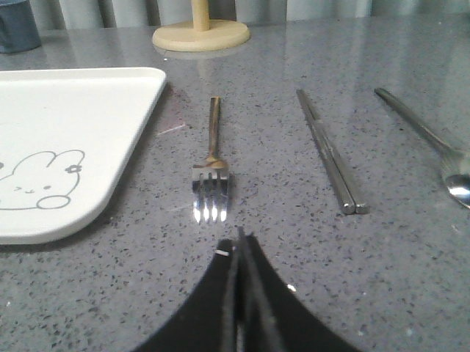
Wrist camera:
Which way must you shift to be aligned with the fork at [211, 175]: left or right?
left
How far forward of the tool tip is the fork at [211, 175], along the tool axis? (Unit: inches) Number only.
4.7
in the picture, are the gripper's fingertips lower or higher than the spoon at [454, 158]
lower
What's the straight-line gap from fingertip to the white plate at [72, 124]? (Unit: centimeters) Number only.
26.2
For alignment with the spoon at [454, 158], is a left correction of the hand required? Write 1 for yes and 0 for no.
0
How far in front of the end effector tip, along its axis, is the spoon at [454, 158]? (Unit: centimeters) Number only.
13.4
